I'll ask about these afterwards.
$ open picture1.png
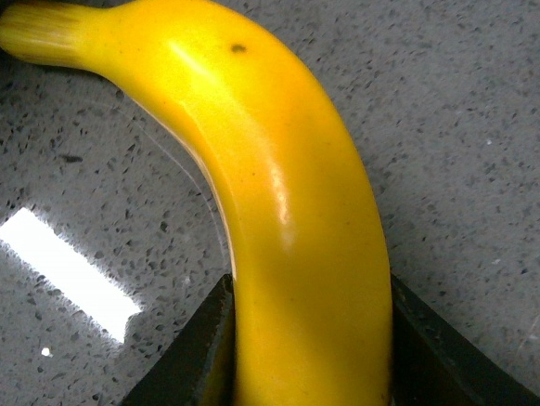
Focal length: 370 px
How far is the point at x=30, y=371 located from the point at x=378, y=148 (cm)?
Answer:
13.0 cm
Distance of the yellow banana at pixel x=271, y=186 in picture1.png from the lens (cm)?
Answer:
7.4 cm
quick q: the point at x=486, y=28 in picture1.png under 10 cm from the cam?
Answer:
no
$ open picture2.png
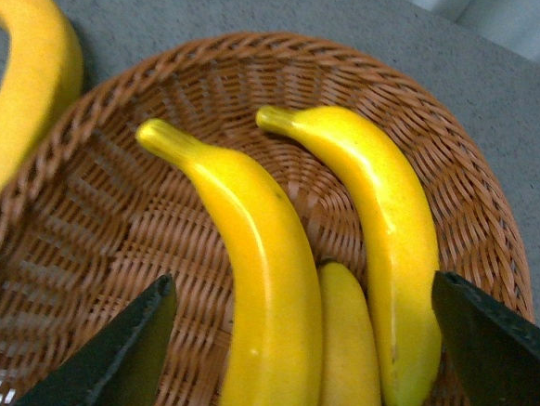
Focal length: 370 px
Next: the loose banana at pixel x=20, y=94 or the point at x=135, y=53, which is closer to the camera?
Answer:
the loose banana at pixel x=20, y=94
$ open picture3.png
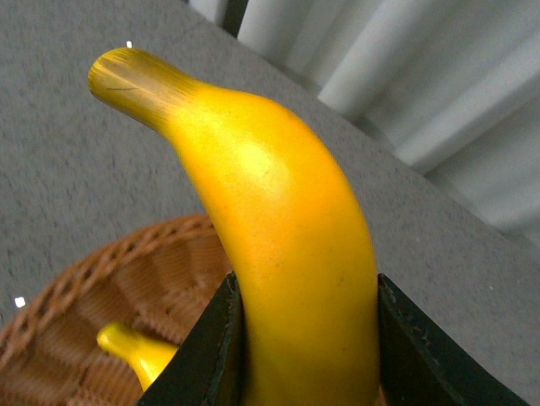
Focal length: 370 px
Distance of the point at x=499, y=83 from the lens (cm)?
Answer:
32.4 cm
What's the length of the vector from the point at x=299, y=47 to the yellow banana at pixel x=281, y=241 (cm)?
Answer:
37.9 cm
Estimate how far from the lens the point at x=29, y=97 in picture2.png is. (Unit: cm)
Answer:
20.6 cm
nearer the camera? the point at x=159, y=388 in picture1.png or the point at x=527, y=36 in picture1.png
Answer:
the point at x=159, y=388 in picture1.png
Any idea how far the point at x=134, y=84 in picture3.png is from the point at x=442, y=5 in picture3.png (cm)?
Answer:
30.5 cm
